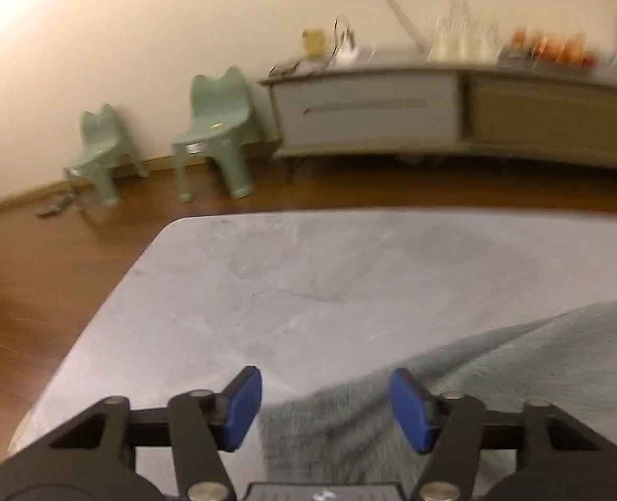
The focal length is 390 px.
In this image, the depth of the surface at (149, 377) is roughly 0.3 meters.
Between the surface at (387, 148) and the surface at (201, 116), the one that comes first in depth is the surface at (387, 148).
From the camera's viewpoint, the farther of the surface at (576, 88) and the surface at (178, 326) is the surface at (576, 88).
The camera is separated from the surface at (379, 73) by 1.2 meters.
The surface at (396, 188) appears at a camera distance of 1.4 meters.
A string stretched from the surface at (576, 88) to the surface at (201, 116) would measure 1.6 meters.
The Euclidean distance from the surface at (379, 73) to the surface at (178, 326) measures 1.2 meters.
